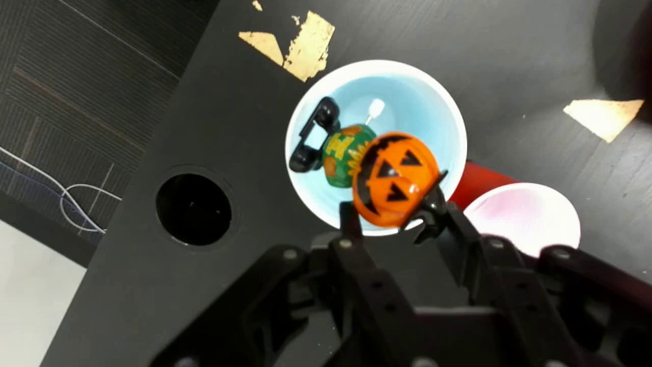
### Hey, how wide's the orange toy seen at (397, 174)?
approximately 29mm

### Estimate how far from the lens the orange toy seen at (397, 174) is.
approximately 149mm

